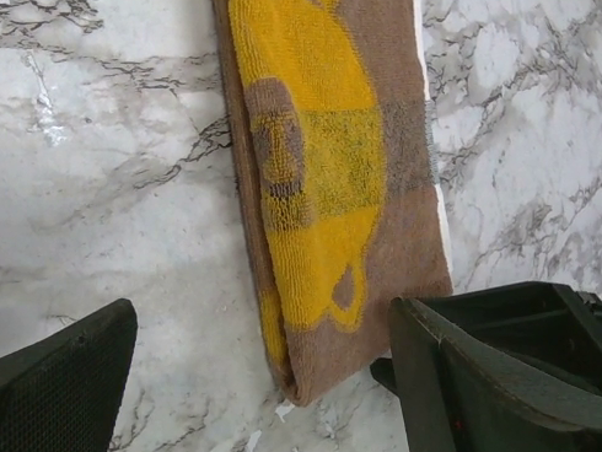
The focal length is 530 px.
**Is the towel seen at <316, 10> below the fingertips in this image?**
no

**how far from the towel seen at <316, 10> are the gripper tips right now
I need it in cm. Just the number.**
14.2

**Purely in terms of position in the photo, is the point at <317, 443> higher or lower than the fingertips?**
lower

